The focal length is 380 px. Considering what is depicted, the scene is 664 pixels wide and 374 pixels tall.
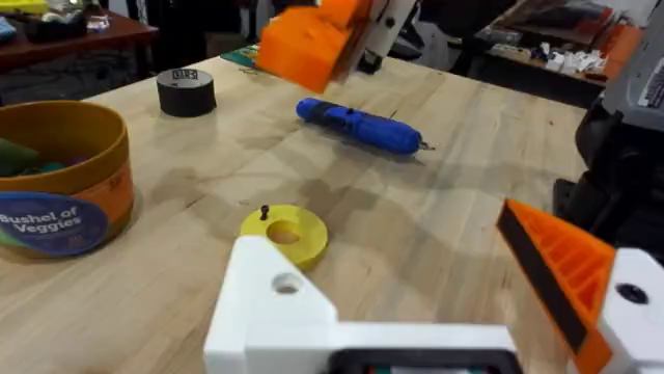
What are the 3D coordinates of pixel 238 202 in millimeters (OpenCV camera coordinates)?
(-107, 13, 443)

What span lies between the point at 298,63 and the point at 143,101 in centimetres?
52.1

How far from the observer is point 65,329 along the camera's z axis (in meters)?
0.293

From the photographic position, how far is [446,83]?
0.874 meters

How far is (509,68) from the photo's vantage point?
1844 millimetres

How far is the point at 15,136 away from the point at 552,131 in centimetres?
81.5

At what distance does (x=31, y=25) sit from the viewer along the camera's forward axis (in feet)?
3.467

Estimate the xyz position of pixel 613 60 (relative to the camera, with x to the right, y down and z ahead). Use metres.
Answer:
(1.183, -0.540, 1.569)

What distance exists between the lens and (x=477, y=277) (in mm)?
389

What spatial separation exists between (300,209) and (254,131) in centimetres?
21.6

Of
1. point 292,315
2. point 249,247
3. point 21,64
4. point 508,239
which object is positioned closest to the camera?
point 292,315

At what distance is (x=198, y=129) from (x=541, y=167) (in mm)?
536

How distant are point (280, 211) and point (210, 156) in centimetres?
16.3

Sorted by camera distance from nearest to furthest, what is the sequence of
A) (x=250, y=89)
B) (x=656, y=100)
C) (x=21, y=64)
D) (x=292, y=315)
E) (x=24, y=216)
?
1. (x=292, y=315)
2. (x=24, y=216)
3. (x=656, y=100)
4. (x=250, y=89)
5. (x=21, y=64)

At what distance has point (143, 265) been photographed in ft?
1.155

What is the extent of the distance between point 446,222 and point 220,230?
0.865 ft

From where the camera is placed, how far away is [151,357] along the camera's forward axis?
0.284 m

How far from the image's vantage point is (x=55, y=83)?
8.717ft

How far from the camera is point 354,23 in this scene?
25.5 cm

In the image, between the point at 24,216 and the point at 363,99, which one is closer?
the point at 24,216

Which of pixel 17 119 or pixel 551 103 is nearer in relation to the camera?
pixel 17 119

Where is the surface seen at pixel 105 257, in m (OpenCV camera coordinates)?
(-0.210, 0.062, 0.355)

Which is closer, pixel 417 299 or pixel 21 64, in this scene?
pixel 417 299
